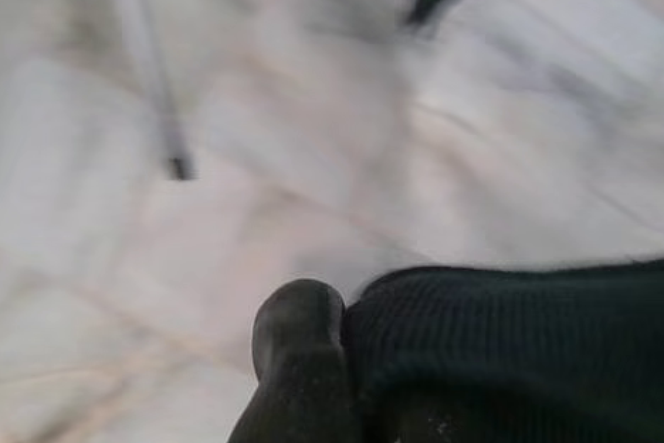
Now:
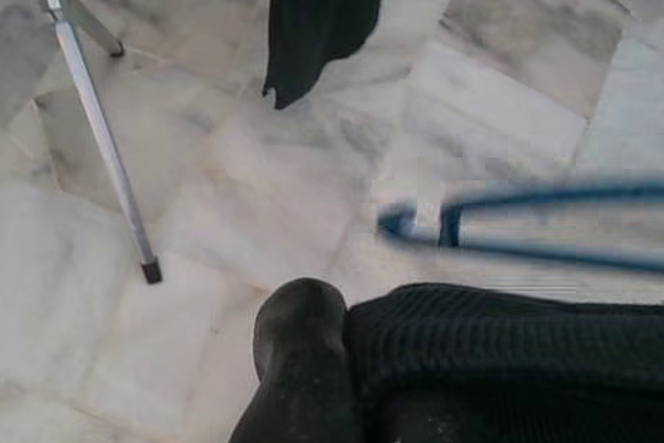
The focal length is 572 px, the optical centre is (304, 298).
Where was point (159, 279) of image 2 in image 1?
[189, 176]
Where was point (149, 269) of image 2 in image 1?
[179, 164]
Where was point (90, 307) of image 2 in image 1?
[115, 199]
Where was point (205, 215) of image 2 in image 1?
[239, 108]
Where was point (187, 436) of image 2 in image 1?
[209, 340]
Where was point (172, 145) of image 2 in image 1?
[208, 26]
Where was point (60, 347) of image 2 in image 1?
[84, 239]
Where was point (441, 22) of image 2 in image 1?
out of view
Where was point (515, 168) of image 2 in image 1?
[584, 81]
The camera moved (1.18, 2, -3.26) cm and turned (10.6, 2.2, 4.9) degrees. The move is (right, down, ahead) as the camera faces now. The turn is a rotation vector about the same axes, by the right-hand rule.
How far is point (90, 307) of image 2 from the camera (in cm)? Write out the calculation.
Match in image 1: (115, 199)
Lens distortion: small
Corrected for the turn = (115, 199) rotated by (-10.6, -2.2, -4.9) degrees = (89, 322)
Shift in y = 322 − 307 = 15 px
Pixels from centre = 322 − 298 = 24 px
Depth = (focal length × move down − pixels from centre × move ahead) ÷ shift = (572 × 2 − 24 × (-3.26)) ÷ 15 = (1144 − (-78.24)) ÷ 15 = 1222.24 ÷ 15 = 81.5 cm
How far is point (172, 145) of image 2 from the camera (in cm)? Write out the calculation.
Match in image 1: (208, 26)
Lens distortion: small
Corrected for the turn = (208, 26) rotated by (-10.6, -2.2, -4.9) degrees = (175, 154)
Shift in y = 154 − 145 = 9 px, too small to triangulate
Estimated depth ≈ 93.1 cm
